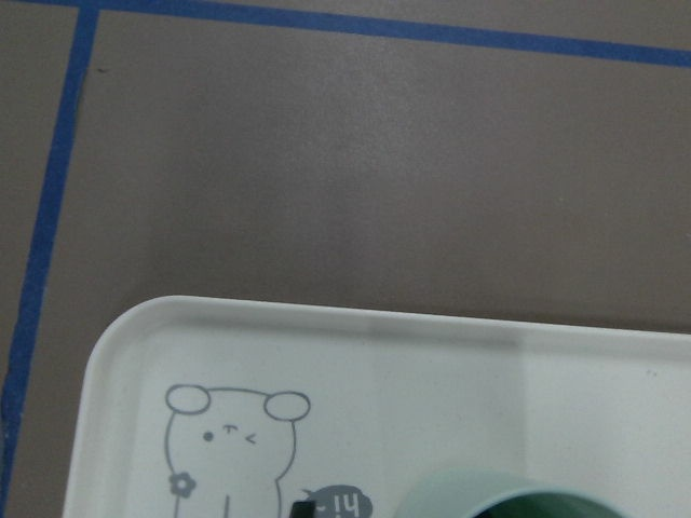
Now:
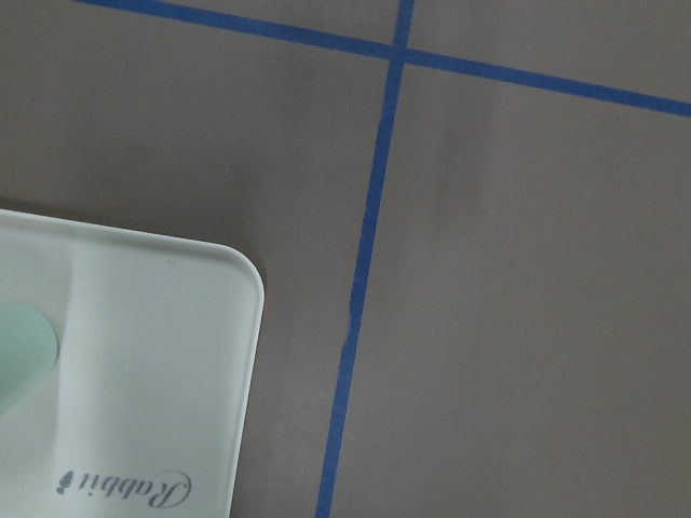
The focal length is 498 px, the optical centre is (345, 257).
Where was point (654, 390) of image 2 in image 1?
out of view
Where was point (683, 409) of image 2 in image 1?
out of view
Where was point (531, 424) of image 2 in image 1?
out of view
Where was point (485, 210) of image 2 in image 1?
out of view
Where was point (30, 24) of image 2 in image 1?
[415, 79]
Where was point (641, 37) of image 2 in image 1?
out of view
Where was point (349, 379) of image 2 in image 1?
out of view
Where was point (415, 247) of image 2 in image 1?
out of view
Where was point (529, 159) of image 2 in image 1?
out of view
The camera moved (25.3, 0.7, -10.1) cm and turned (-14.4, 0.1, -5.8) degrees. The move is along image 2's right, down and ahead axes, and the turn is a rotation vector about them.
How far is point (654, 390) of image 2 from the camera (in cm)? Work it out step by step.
Match in image 1: out of view, so can't triangulate
Depth by eye ≈ 37.2 cm
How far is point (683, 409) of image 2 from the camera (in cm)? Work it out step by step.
Match in image 1: out of view, so can't triangulate
Depth by eye ≈ 37.5 cm
